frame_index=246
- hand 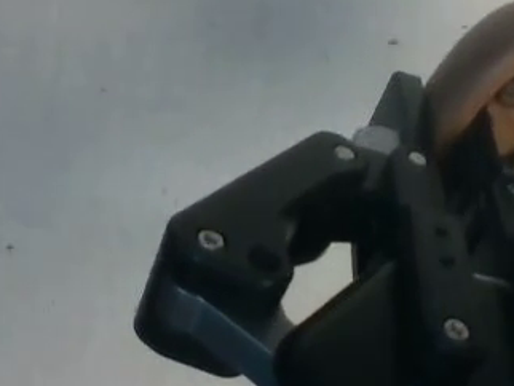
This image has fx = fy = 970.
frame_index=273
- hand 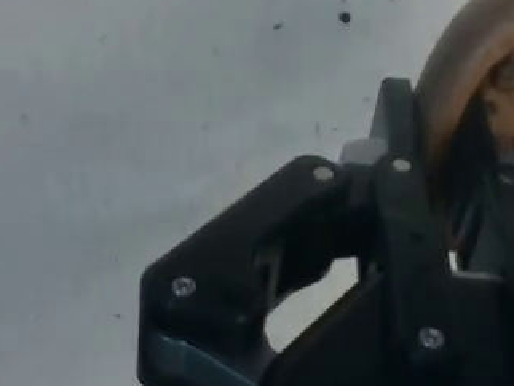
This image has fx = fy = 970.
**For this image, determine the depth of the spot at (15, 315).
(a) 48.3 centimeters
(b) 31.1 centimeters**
a

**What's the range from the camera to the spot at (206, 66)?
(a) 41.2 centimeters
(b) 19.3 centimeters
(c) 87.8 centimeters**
a

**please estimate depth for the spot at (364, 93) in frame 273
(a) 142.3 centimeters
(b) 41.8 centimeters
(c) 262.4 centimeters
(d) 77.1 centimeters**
b

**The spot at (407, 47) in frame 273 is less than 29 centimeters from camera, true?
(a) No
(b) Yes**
a

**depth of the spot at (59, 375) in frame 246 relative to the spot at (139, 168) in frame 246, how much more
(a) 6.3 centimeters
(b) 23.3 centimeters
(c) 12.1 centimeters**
a

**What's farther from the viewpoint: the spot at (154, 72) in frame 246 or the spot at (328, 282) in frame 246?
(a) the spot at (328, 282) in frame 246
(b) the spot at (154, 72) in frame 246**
a

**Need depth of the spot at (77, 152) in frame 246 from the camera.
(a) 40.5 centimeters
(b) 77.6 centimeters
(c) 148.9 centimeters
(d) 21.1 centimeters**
a

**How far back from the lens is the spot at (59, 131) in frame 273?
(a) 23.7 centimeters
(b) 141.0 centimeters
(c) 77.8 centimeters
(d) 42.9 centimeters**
d

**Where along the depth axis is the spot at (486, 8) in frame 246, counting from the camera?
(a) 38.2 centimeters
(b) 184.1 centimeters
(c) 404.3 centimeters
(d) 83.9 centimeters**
a

